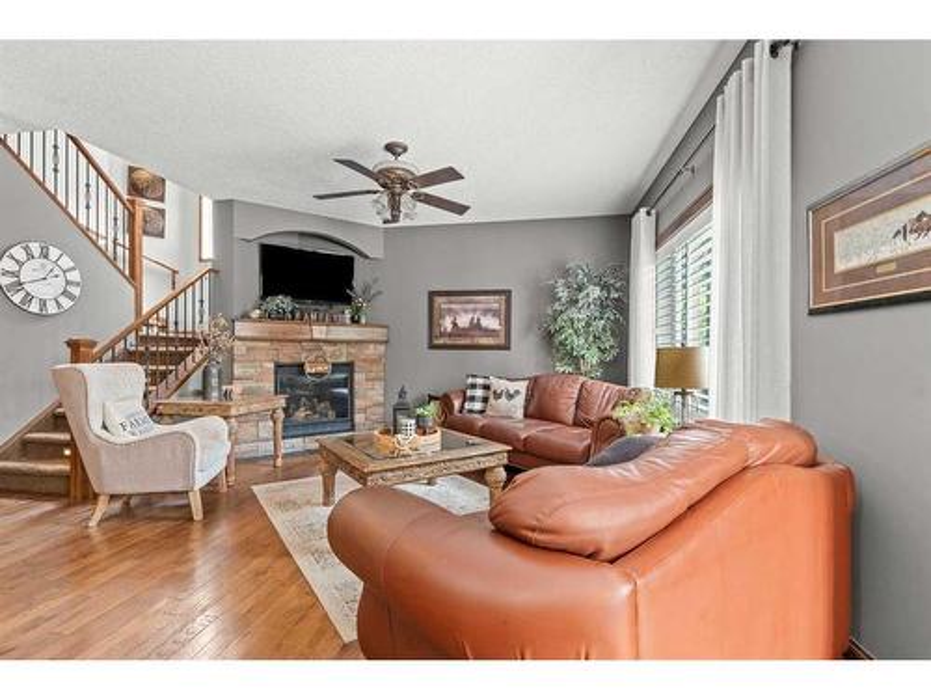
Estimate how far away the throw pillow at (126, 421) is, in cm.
306.1
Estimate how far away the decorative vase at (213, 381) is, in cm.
447.7
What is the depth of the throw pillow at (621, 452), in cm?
172.1
